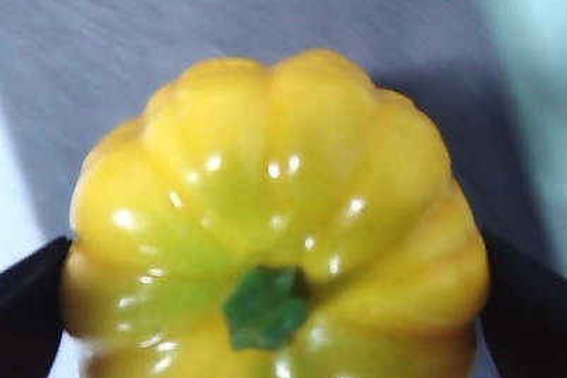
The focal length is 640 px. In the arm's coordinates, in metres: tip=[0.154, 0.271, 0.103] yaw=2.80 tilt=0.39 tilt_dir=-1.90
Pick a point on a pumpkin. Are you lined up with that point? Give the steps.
Pumpkin: at (276, 248)
Spot straight below the gripper: (276, 255)
Gap right in the image ≈ -0.001 m
Gap up in the image ≈ 0.008 m
Image right, in the arm's axes = (cos(yaw), sin(yaw)) = (cos(2.80), sin(2.80)) = (-0.942, 0.335)
Image up, in the arm's axes = (-sin(yaw), cos(yaw)) = (-0.335, -0.942)
Move = gap right * image right + gap up * image up = -0.001 * (-0.942, 0.335) + 0.008 * (-0.335, -0.942) = (-0.002, -0.008) m
Target = tip + move = (0.154, 0.271) + (-0.002, -0.008) = (0.152, 0.263) m
Distance to move = sqrt((-0.002)^2 + (-0.008)^2) = 0.008 m
Lined up (within 0.02 m)? 0.008 < 0.02, so yes
